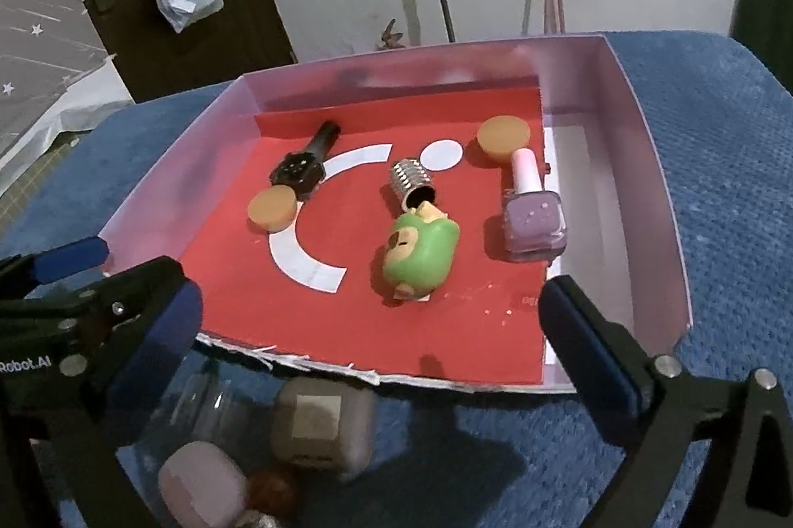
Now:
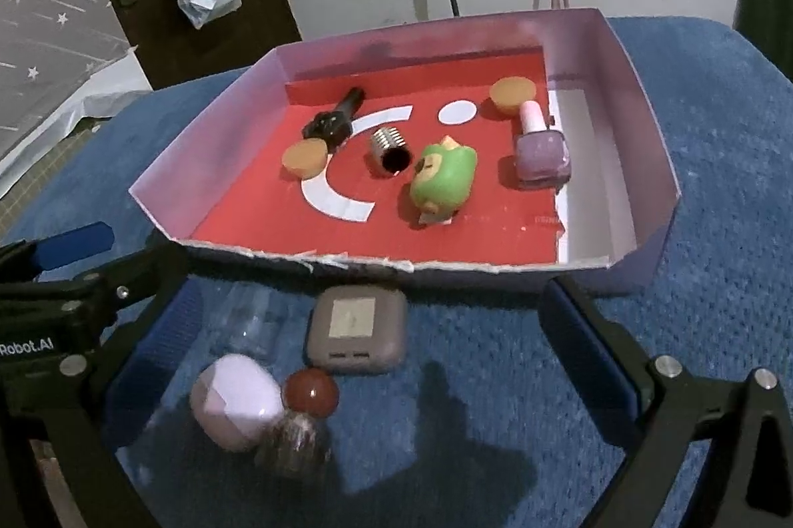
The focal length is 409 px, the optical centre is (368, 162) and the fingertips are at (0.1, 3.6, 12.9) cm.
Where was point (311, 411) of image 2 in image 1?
[275, 511]
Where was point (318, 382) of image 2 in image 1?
[281, 482]
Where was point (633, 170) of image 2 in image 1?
[634, 228]
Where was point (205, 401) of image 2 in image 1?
[171, 485]
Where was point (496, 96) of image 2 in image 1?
[485, 140]
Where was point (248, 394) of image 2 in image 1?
[213, 484]
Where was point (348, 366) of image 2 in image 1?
[312, 467]
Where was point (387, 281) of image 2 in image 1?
[354, 381]
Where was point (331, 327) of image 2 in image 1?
[294, 427]
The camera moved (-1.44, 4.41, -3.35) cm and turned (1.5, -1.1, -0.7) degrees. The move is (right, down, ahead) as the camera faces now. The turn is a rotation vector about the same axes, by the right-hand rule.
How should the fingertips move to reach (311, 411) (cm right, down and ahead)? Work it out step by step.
Match in image 1: (275, 511)
Lens distortion: too large to triangulate
Estimated depth ≈ 15.3 cm
Right of the camera ≈ -2.5 cm
Down from the camera ≈ 10.9 cm
From the fingertips = (right, down, depth) - fingertips = (-2.5, 10.9, 15.3) - (0.1, 3.6, 12.9) = (-2.6, 7.3, 2.4) cm
Between the fingers? no
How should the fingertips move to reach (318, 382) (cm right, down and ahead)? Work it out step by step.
Match in image 1: (281, 482)
Lens distortion: too large to triangulate
Estimated depth ≈ 16.3 cm
Right of the camera ≈ -2.3 cm
Down from the camera ≈ 9.8 cm
From the fingertips = (right, down, depth) - fingertips = (-2.3, 9.8, 16.3) - (0.1, 3.6, 12.9) = (-2.4, 6.2, 3.4) cm
Between the fingers? no
